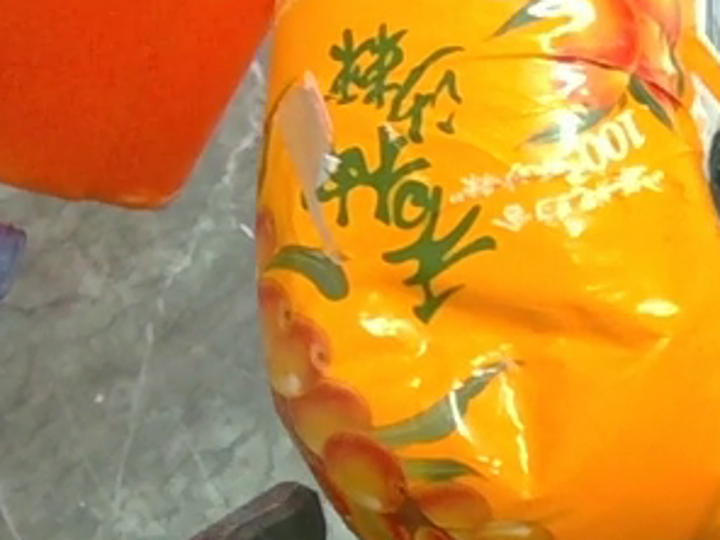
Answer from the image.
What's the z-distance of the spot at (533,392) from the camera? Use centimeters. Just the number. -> 11
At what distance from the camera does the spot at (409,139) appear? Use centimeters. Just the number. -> 12
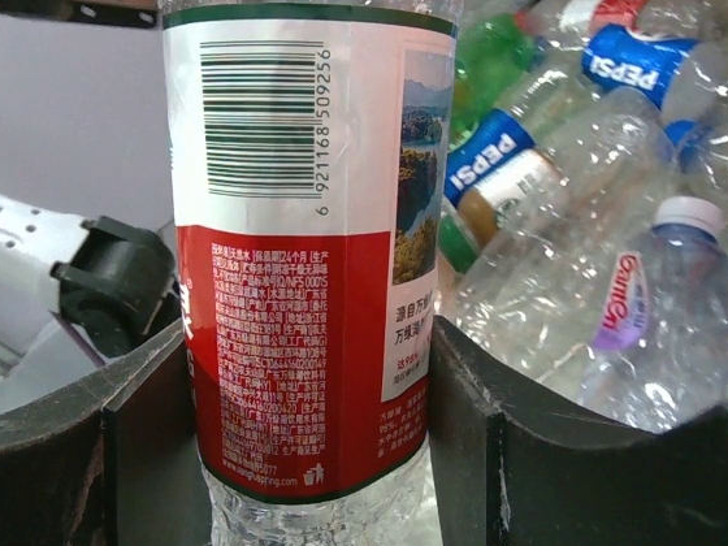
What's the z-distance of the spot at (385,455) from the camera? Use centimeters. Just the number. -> 12
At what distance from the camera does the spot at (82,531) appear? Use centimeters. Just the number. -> 7
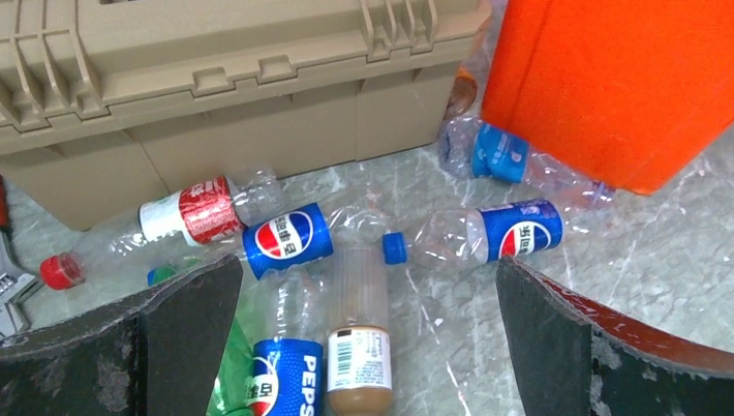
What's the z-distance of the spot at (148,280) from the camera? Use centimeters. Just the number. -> 42
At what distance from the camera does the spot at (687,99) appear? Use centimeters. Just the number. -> 39
